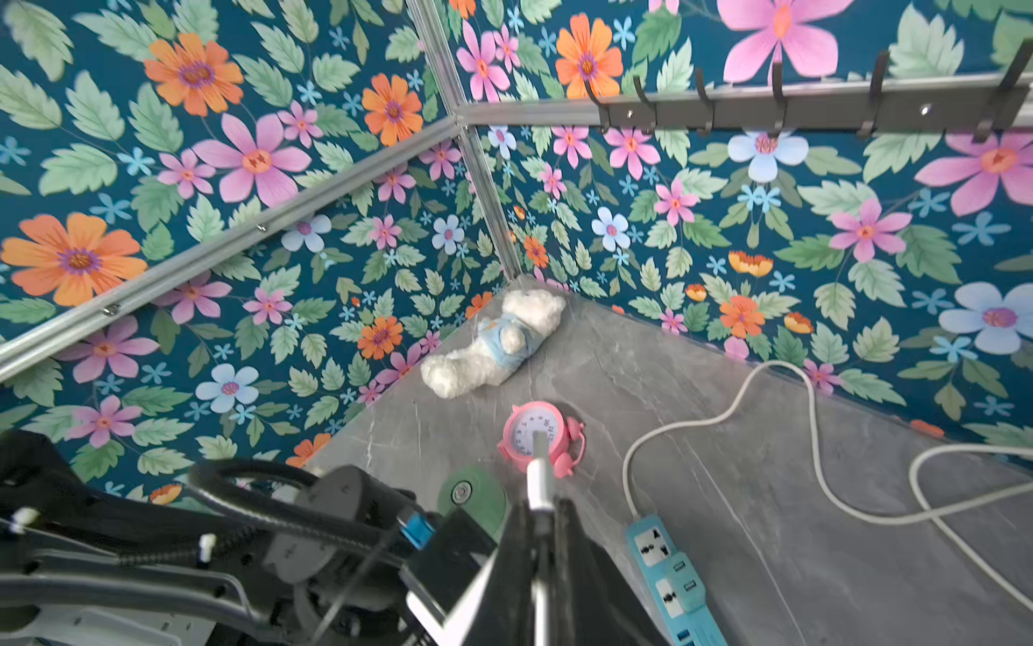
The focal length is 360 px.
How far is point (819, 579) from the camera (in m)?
0.410
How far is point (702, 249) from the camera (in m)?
0.564
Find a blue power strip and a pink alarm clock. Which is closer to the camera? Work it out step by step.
Blue power strip: at (676, 584), depth ≈ 41.3 cm
Pink alarm clock: at (536, 418), depth ≈ 61.2 cm
Comparison: 41.3 < 61.2
Closer: blue power strip
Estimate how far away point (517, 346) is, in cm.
65.1
